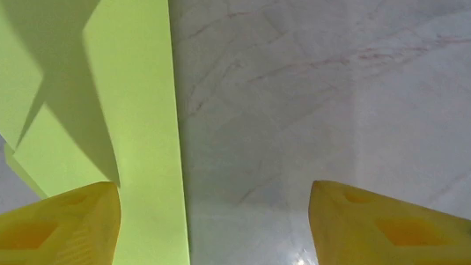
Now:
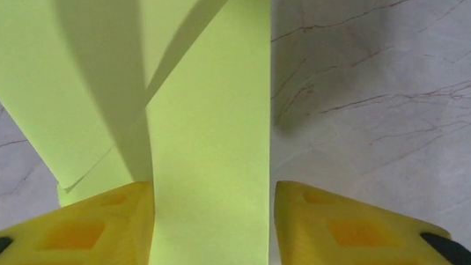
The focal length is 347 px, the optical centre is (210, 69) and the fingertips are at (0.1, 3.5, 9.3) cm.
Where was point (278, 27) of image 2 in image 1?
[210, 15]
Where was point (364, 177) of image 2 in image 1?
[283, 131]
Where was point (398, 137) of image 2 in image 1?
[307, 96]
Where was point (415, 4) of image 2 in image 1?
out of view
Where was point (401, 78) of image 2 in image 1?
[305, 51]
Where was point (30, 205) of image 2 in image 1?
out of view
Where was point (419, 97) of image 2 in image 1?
[319, 64]
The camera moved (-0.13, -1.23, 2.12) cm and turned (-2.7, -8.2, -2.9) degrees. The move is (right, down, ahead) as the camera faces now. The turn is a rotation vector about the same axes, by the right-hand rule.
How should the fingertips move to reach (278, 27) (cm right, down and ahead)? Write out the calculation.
In image 1: (210, 15)
Lens distortion: small
Corrected for the turn = (210, 15) rotated by (2.7, 8.2, 2.9) degrees = (263, -1)
Shift in y = -1 - 27 = -28 px
Pixels from centre = -1 - 69 = -70 px
Depth = (focal length × move down - pixels from centre × move ahead) / shift = (347 × (-1.23) - (-70) × 2.12) / (-28) = (-426.81 - (-148.4)) / (-28) = -278.41 / (-28) = 9.9 cm
Right of the camera = (x - centre x) × depth / focal length = (278 - 210) × 9.9 / 347 = 1.9 cm
Down from the camera = (y - centre y) × depth / focal length = (27 - 69) × 9.9 / 347 = -1.2 cm
From the fingertips = (right, down, depth) - fingertips = (1.9, -1.2, 9.9) - (0.1, 3.5, 9.3) = (1.8, -4.7, 0.6) cm
If I closed now, would that point be between the fingertips? no
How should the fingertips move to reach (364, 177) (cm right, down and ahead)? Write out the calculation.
In image 1: (283, 131)
Lens distortion: small
Corrected for the turn = (283, 131) rotated by (2.7, 8.2, 2.9) degrees = (333, 121)
Shift in y = 121 - 177 = -56 px
Pixels from centre = 121 - 69 = 52 px
Depth = (focal length × move down - pixels from centre × move ahead) / shift = (347 × (-1.23) - 52 × 2.12) / (-56) = (-426.81 - 110.24) / (-56) = -537.05 / (-56) = 9.6 cm
Right of the camera = (x - centre x) × depth / focal length = (364 - 210) × 9.6 / 347 = 4.3 cm
Down from the camera = (y - centre y) × depth / focal length = (177 - 69) × 9.6 / 347 = 3.0 cm
From the fingertips = (right, down, depth) - fingertips = (4.3, 3.0, 9.6) - (0.1, 3.5, 9.3) = (4.2, -0.5, 0.3) cm
If I closed now, would that point be between the fingertips? maybe
